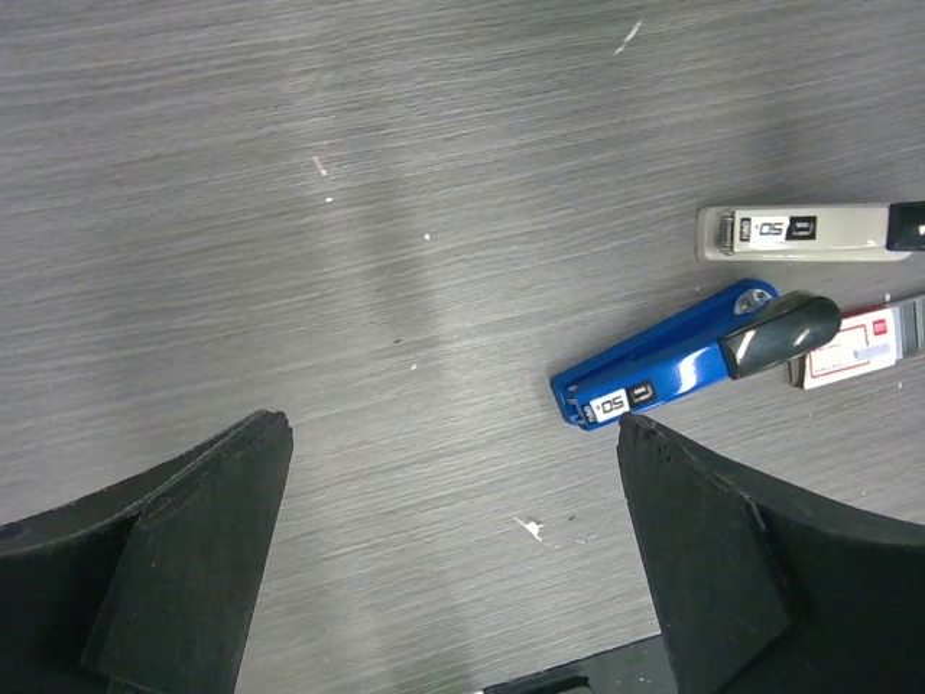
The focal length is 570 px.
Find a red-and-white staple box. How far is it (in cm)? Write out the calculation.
Pixel: (860, 347)
Endpoints: (849, 313), (866, 373)
Apparent span = sqrt((866 - 849)**2 + (373 - 313)**2) = 62 px
Real span ~ 4.1 cm
Distance from the camera = focal length * real span / apparent span = 570 * 4.1 / 62 = 37.7 cm
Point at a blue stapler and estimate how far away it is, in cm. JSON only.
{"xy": [680, 362], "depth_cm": 30.0}
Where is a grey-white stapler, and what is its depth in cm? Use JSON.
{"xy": [802, 232], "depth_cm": 30.6}
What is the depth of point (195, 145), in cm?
28.8
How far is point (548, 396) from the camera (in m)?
0.340
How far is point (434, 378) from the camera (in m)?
0.327
